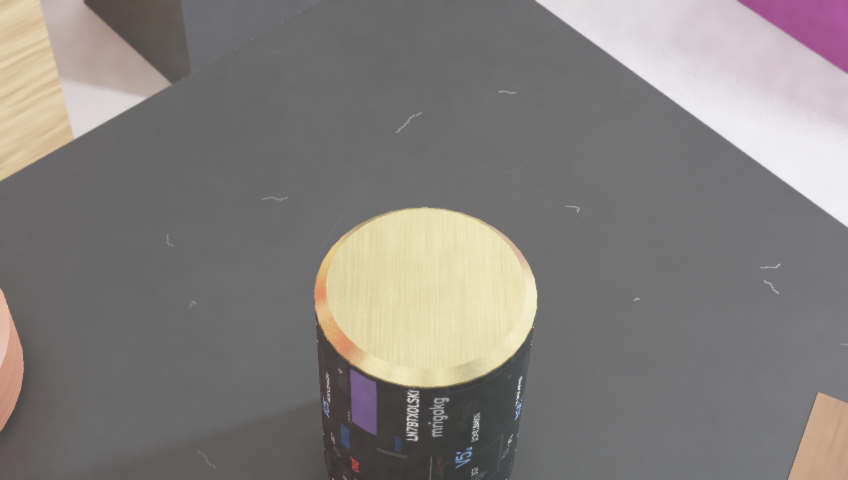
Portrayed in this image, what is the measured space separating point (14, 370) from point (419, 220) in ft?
0.598

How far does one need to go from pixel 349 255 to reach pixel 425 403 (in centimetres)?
5.7

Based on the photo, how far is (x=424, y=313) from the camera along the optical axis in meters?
0.453

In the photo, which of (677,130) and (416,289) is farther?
(677,130)

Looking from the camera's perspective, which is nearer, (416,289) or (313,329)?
(416,289)

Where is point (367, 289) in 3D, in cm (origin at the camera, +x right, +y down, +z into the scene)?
(-1.9, 1.6, 45.8)

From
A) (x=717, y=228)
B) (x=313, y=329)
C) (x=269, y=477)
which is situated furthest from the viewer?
(x=717, y=228)

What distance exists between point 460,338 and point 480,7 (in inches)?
11.92

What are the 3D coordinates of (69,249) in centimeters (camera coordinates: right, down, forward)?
(-15.4, 0.4, 60.5)

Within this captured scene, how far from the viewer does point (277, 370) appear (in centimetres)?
56.8

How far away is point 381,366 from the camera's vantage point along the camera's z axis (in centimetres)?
44.1

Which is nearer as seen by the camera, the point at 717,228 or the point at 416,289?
the point at 416,289

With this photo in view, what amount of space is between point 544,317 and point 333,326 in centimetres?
16.0

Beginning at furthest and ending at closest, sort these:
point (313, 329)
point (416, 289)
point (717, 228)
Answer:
1. point (717, 228)
2. point (313, 329)
3. point (416, 289)

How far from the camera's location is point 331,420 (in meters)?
0.490

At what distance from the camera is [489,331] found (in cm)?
44.9

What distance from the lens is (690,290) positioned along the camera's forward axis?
59.9 cm

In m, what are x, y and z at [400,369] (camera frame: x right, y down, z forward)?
(-0.007, 0.041, 0.440)

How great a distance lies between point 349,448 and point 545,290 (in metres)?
0.143

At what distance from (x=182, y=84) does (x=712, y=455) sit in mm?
305

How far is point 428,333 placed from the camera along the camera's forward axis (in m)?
0.448

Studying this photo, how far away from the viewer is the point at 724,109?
1.853 metres

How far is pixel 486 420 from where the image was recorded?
0.468m
